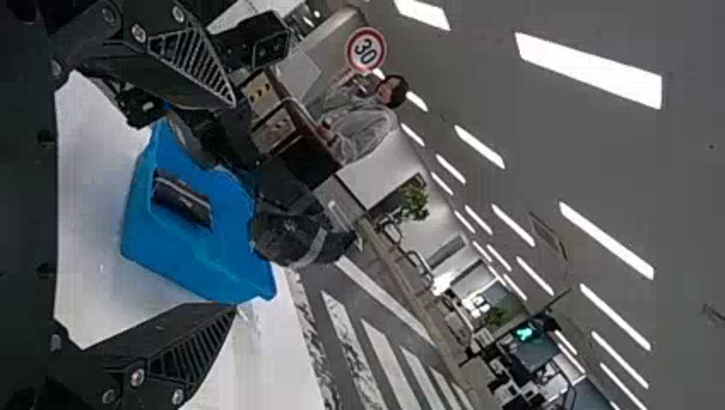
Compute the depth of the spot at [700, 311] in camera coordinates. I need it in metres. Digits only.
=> 3.51
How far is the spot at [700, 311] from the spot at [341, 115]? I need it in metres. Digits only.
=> 3.86
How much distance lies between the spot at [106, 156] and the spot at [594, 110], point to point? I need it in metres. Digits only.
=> 3.31
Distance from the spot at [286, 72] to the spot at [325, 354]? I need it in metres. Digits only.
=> 1.98
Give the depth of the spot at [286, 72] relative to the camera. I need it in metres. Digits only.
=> 2.51
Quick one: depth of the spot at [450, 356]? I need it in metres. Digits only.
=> 6.56
